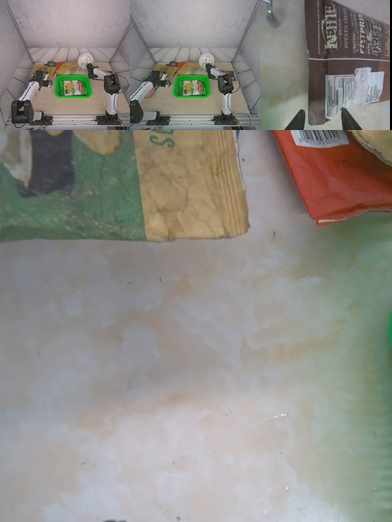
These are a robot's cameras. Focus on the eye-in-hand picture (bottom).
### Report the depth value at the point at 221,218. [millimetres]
168 millimetres

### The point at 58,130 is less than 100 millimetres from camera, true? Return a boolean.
false

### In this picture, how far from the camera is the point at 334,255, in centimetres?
20.2 centimetres

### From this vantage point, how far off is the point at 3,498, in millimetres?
197 millimetres

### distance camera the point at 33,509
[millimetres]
194 millimetres

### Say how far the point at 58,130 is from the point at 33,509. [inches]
7.8 inches

